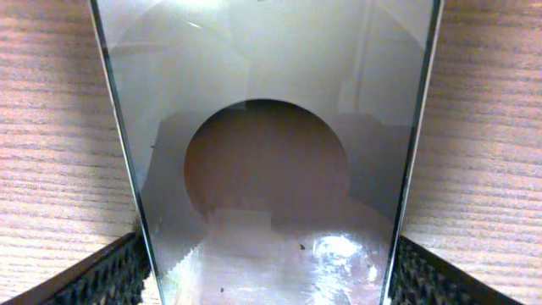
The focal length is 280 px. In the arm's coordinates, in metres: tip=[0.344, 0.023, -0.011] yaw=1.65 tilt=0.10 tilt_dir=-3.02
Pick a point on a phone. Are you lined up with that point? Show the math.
Phone: at (268, 89)
Where the gripper would land: (270, 250)
Gap right in the picture ~ -0.001 m
Gap up in the picture ~ 0.055 m
Picture right, in the arm's axes = (cos(yaw), sin(yaw)) = (cos(1.65), sin(1.65)) = (-0.079, 0.997)
Picture up, in the arm's axes = (-sin(yaw), cos(yaw)) = (-0.997, -0.079)
Move = gap right * picture right + gap up * picture up = -0.001 * (-0.079, 0.997) + 0.055 * (-0.997, -0.079) = (-0.055, -0.005) m
Target = tip + move = (0.344, 0.023) + (-0.055, -0.005) = (0.289, 0.018) m
Length of the move = sqrt((-0.055)**2 + (-0.005)**2) = 0.055 m
Lined up (within 0.02 m)? 0.055 >= 0.02, so no
